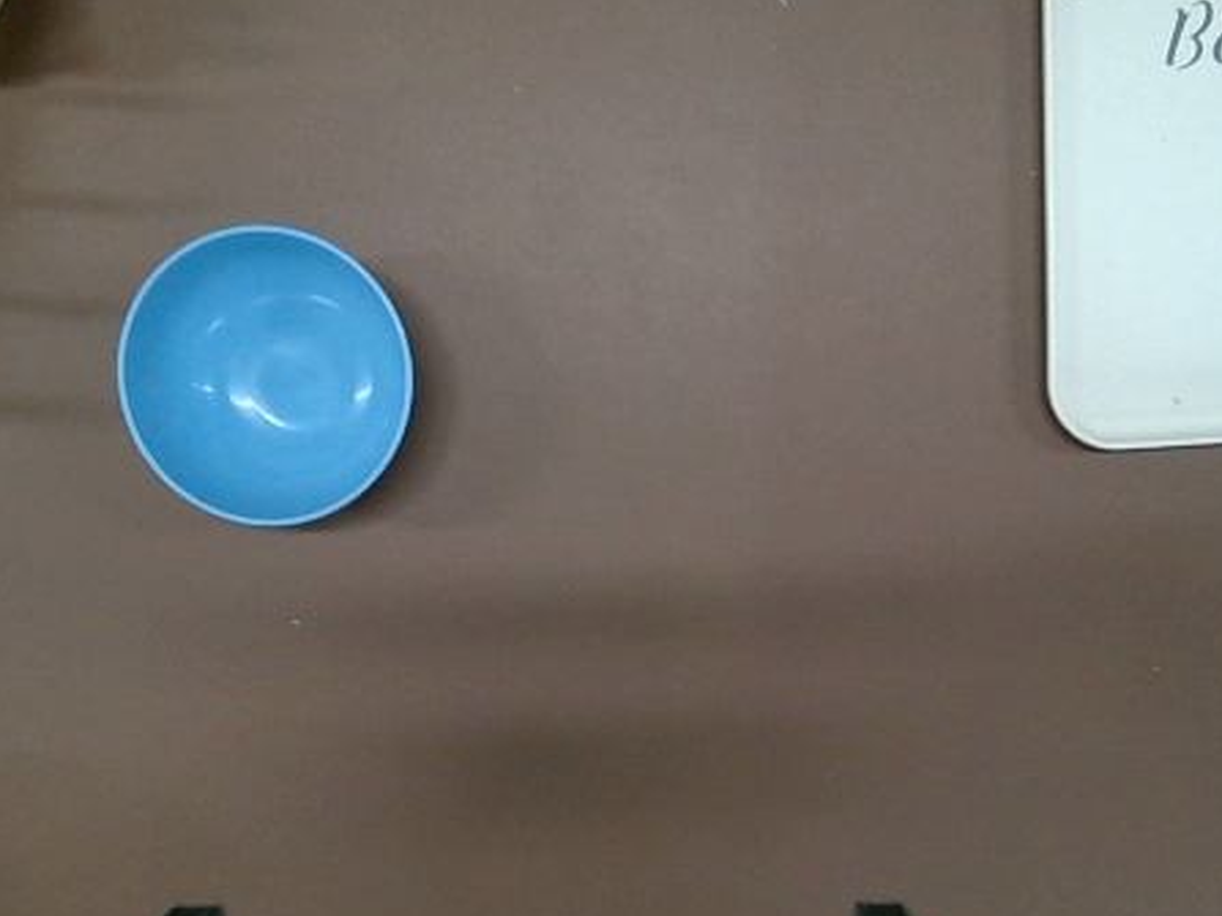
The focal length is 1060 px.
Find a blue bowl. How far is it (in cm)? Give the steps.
Location: (263, 375)
Endpoints: (157, 268), (374, 485)
Apparent span = sqrt((374 - 157)^2 + (485 - 268)^2) = 307 px
True span ≈ 13.6 cm
Depth = focal length * true span / apparent span = 1060 * 13.6 / 307 = 47.0 cm
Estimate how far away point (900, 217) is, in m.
0.510
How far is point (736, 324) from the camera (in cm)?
51.8
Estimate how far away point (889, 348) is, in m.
0.518
